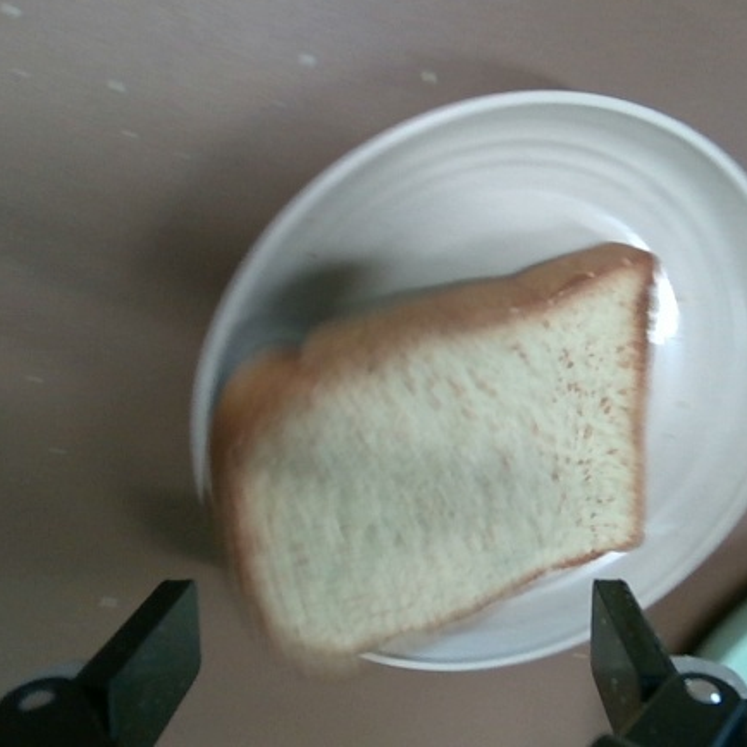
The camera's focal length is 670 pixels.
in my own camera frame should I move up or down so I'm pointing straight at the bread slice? up
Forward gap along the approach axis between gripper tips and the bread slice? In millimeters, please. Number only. 29
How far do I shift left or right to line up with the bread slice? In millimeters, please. 4 to the right
